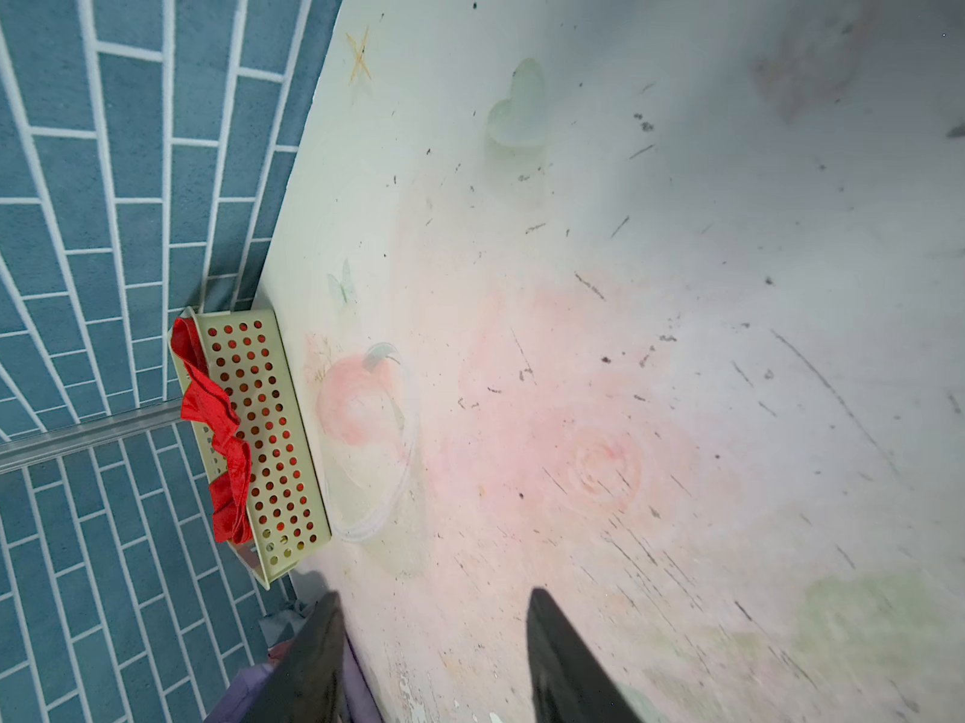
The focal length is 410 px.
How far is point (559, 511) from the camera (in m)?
0.22
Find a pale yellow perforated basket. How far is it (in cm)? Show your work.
Pixel: (240, 337)
Opposite edges: (221, 313), (288, 572)
Span in the image = sqrt((288 - 221)^2 + (572 - 313)^2) = 268 px
Real span: about 27.1 cm
Distance from the camera = focal length * real span / span in the image = 410 * 27.1 / 268 = 41.5 cm
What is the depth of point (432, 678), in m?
0.38
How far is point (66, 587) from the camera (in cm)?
60.2
